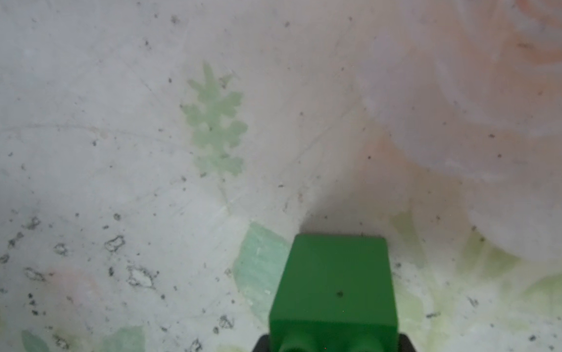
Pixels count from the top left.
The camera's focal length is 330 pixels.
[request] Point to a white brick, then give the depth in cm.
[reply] There isn't a white brick in this view.
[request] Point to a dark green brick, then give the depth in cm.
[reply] (335, 286), 9.1 centimetres
